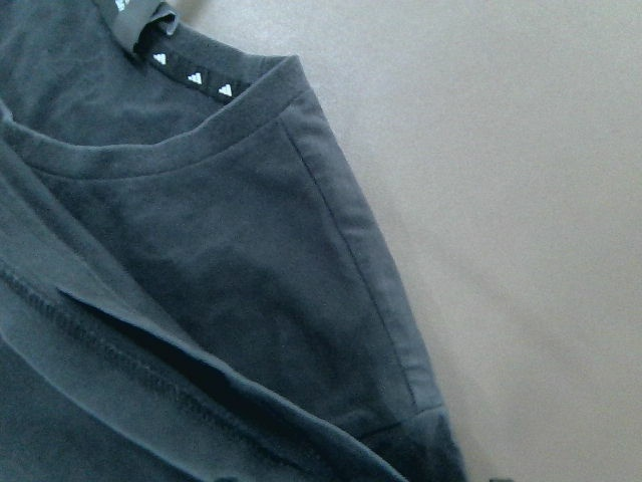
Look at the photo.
Need the farther of the surface at (307,61) and the surface at (387,393) from the camera.
Answer:
surface at (307,61)
Need the farther of the surface at (556,366) and the surface at (126,199) from the camera.
Answer:
surface at (126,199)
What's the camera's distance to the surface at (421,95)? Measure in cm. Number only.
Answer:
19.5
